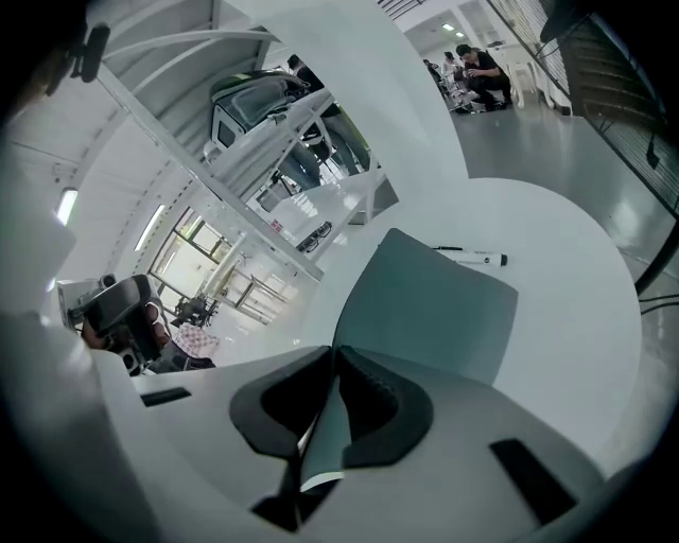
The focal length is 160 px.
Tell me the distance from the camera to pixel (204, 364). Measure in inches.
37
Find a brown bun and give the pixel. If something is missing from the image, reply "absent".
absent
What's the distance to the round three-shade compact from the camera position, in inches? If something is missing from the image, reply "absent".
absent
